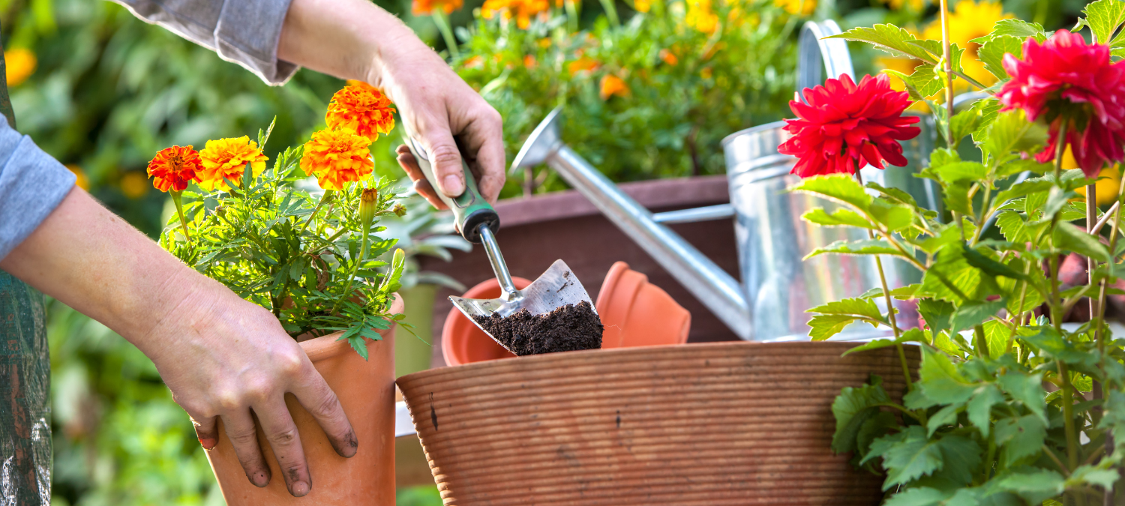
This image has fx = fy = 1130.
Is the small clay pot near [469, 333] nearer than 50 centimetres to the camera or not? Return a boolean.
False
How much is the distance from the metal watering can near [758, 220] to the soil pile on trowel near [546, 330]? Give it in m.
0.355
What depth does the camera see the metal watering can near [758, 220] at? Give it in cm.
110.6
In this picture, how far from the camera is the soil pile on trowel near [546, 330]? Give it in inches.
32.6
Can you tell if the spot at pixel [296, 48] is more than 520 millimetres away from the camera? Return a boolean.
True
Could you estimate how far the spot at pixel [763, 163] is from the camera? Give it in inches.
42.3
